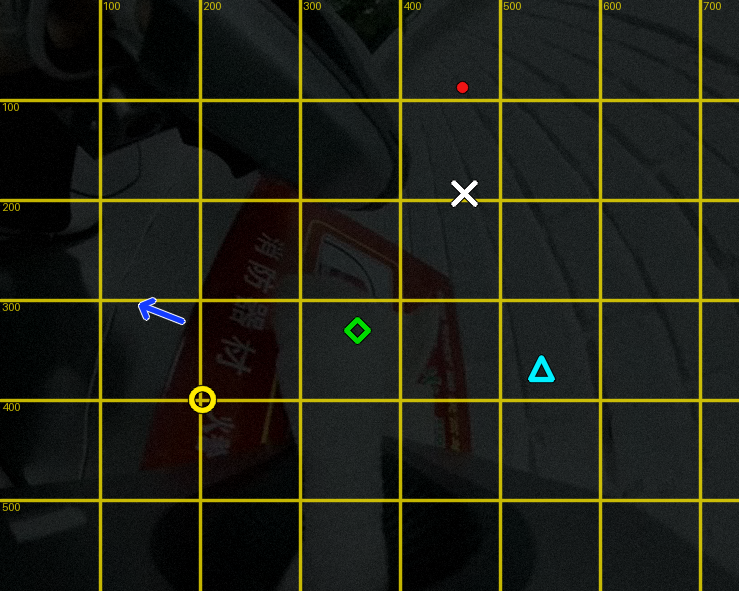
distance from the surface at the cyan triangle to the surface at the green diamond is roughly 20.7 centimetres
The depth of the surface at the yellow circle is 9.2 centimetres.
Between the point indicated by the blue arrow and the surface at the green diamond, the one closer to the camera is the surface at the green diamond.
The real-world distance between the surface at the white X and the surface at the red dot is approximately 36.3 centimetres.
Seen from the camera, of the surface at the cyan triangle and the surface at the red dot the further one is the surface at the red dot.
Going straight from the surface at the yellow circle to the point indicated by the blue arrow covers 64.8 centimetres.
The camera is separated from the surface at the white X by 39.3 centimetres.
